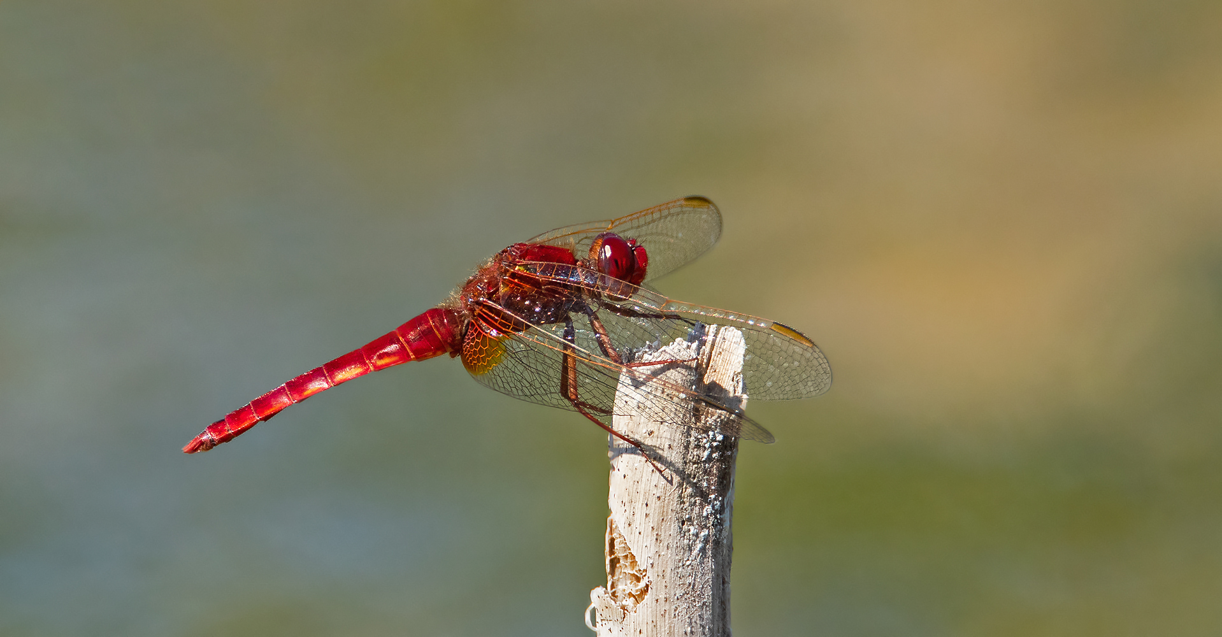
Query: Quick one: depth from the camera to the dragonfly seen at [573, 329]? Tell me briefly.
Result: Roughly 6.3 cm from the viewpoint.
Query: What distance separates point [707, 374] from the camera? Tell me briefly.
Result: Depth: 5.3 cm.
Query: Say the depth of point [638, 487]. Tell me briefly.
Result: Approximately 4.9 cm.
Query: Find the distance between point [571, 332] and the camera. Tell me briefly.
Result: Maybe 6.3 cm.
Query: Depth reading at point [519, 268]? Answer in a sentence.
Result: I'd say 6.5 cm.
